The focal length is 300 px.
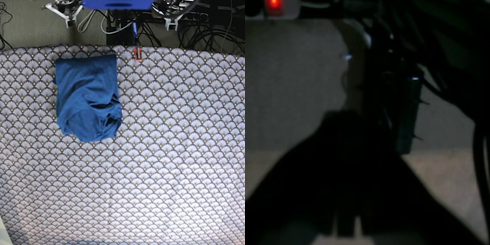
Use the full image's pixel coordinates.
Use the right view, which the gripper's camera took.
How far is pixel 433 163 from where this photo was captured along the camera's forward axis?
2.671 ft

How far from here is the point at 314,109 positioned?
66.0 centimetres

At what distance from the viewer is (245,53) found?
58.4 cm

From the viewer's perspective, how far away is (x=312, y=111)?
66.2 cm

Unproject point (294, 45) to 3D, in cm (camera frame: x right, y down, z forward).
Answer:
(-14.5, -15.0, 59.1)

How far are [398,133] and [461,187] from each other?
1.172 feet

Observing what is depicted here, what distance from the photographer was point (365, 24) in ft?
1.731

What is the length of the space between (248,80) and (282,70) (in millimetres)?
74

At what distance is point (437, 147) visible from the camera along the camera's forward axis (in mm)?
793

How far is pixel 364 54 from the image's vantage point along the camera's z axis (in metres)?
0.613

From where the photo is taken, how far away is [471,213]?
3.047 ft

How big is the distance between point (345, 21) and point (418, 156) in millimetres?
409

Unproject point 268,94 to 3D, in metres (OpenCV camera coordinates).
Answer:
(-0.213, -0.059, 0.629)

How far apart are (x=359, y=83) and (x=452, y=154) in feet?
1.109

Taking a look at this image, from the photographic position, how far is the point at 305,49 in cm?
59.7

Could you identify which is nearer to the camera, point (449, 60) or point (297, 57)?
point (449, 60)

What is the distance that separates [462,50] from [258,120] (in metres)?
0.535

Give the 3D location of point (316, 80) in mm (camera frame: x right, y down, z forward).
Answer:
(-108, -88, 631)

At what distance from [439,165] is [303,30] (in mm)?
495
